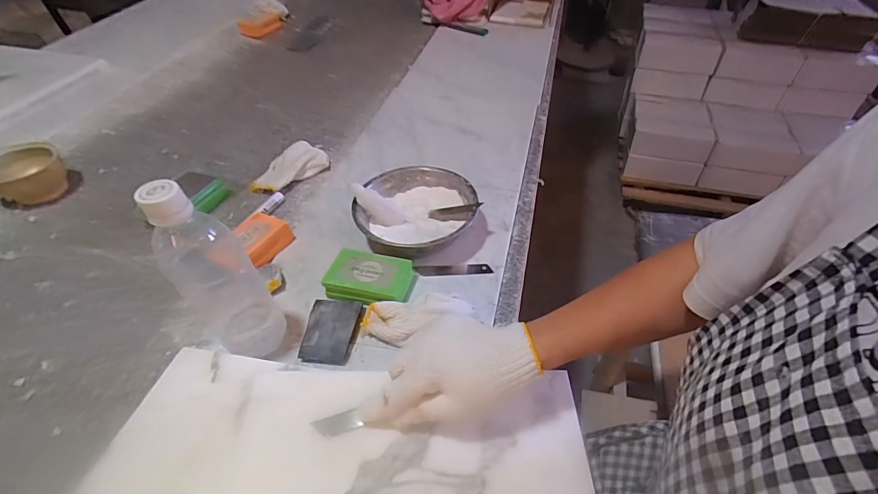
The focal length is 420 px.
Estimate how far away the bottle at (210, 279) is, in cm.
39.7
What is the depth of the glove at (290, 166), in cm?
67.4
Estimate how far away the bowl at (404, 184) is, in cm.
58.9
